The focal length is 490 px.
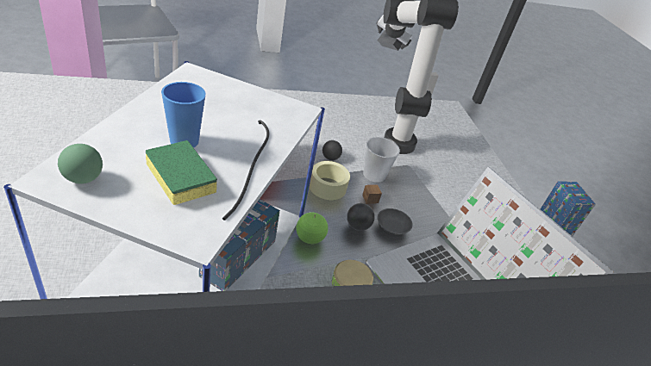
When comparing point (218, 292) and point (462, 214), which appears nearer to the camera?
point (218, 292)

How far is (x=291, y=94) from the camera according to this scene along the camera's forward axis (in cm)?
161.8

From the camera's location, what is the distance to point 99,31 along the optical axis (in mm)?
2000

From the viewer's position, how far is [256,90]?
98.4 centimetres

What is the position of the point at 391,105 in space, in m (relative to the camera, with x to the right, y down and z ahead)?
(0.227, -0.266, 1.680)

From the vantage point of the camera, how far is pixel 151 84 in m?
1.513

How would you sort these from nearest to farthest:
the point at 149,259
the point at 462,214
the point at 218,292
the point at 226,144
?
1. the point at 218,292
2. the point at 226,144
3. the point at 149,259
4. the point at 462,214

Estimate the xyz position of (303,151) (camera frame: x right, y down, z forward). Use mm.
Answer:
(-63, -88, 1386)

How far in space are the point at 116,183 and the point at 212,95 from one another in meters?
0.296

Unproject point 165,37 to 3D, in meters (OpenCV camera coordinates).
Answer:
(-0.840, -0.763, 2.589)

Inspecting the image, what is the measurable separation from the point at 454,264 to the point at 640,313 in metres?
0.433

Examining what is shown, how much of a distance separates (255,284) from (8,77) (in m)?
1.002

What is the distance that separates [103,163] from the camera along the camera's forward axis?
0.745 meters

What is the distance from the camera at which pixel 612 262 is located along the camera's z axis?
8.345 ft

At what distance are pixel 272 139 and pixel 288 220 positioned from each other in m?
0.327

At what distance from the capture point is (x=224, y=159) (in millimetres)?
801

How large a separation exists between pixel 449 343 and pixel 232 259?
433mm

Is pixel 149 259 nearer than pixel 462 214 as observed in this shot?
Yes

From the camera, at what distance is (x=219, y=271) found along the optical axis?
3.067 ft

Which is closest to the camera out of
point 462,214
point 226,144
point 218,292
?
point 218,292

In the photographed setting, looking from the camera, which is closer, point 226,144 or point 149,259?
point 226,144

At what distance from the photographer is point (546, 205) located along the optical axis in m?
2.218

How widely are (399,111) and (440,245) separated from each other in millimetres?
412
